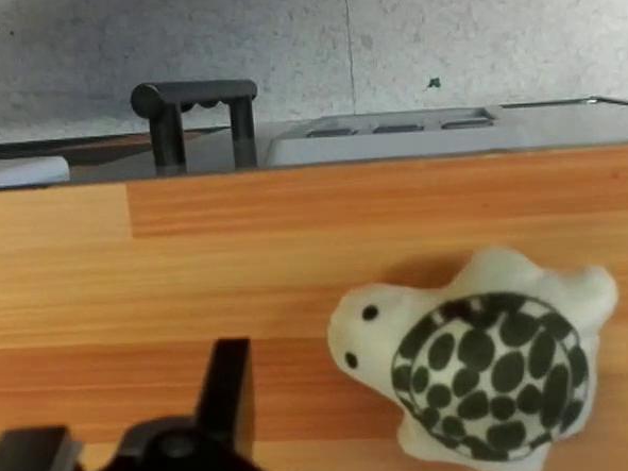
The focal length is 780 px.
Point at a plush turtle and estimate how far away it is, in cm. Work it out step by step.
Position in the image: (496, 376)
Endpoints: (328, 325), (596, 387)
Span in pixels = sqrt((596 - 328)^2 + (387 - 325)^2) = 275 px
Physical span ≈ 6.8 cm
Depth = focal length * physical span / span in pixels = 780 * 6.8 / 275 = 19.3 cm
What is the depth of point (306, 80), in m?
0.759
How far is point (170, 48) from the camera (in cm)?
76.9
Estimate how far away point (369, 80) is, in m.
0.752
